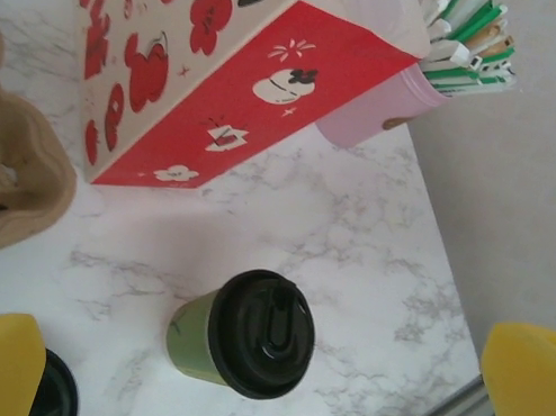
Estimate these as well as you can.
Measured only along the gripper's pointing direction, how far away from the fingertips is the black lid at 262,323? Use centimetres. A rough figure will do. 15
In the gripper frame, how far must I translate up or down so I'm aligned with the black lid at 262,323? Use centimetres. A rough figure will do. down by 14
